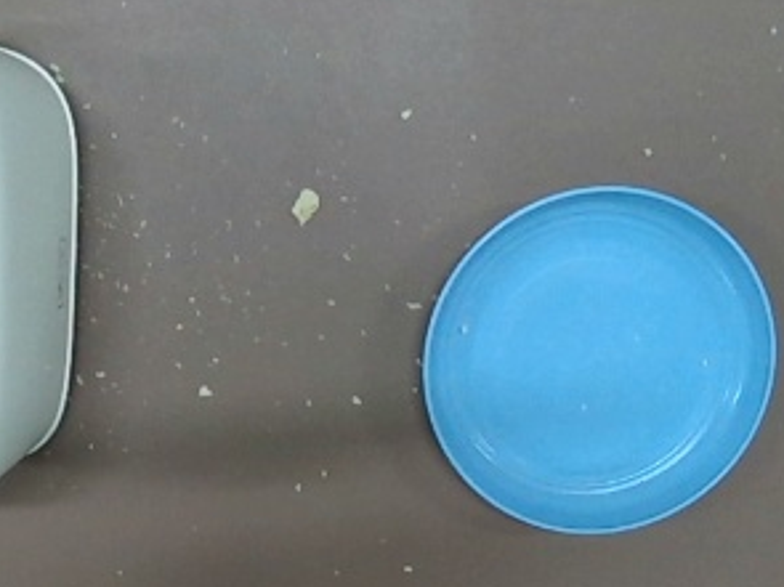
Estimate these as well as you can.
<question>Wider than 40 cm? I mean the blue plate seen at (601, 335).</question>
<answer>No.</answer>
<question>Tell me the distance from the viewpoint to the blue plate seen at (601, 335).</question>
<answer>59.3 cm.</answer>
